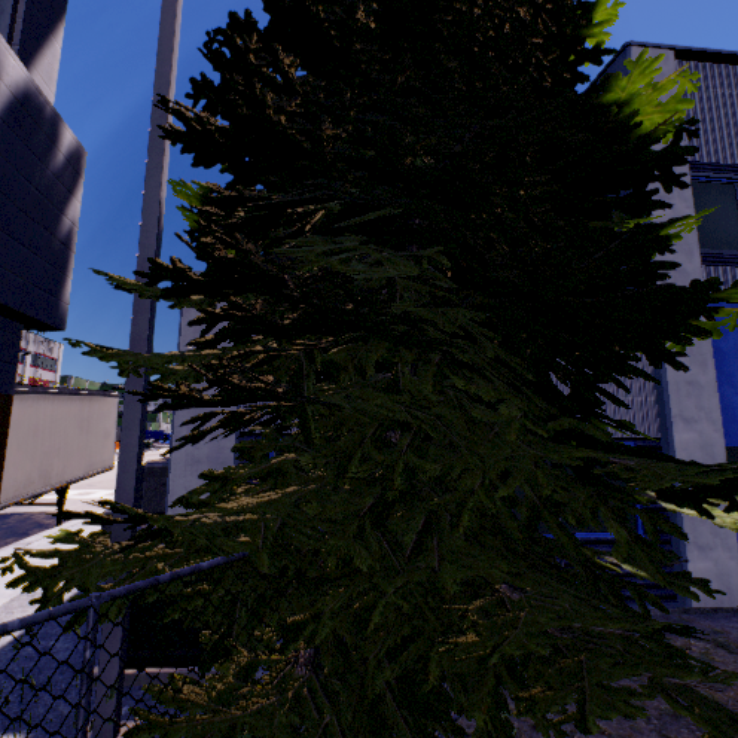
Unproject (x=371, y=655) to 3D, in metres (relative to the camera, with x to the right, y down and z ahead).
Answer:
(0.00, 1.53, 2.63)

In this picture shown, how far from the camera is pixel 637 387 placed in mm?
8486

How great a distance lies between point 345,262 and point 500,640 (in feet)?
8.33

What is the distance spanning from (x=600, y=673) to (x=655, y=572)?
4.03ft

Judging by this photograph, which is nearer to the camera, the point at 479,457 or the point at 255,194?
the point at 479,457

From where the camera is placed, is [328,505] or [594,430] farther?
[328,505]

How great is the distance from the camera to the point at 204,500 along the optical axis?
155 inches

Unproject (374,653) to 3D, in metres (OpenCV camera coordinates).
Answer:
(0.02, 1.52, 2.64)

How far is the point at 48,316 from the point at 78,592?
6760mm

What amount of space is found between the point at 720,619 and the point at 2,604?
1096 centimetres

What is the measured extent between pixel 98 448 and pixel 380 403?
51.4ft

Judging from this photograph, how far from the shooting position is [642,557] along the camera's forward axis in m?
3.33

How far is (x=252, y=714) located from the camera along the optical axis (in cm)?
212

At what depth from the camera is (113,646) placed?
420cm

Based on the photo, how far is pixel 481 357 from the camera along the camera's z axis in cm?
395

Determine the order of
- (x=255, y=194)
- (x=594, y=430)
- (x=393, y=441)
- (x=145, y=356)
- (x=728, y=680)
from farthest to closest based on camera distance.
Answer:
1. (x=393, y=441)
2. (x=255, y=194)
3. (x=145, y=356)
4. (x=594, y=430)
5. (x=728, y=680)

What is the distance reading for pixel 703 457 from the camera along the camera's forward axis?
825cm

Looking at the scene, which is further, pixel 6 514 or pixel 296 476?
pixel 6 514

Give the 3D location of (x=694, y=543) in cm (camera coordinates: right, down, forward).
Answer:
(512, 275, 801)

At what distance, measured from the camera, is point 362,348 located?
400cm

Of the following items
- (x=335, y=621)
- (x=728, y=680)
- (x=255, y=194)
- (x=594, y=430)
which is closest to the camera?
(x=728, y=680)

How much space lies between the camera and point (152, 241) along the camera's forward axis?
15.4ft

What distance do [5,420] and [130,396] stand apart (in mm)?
1383
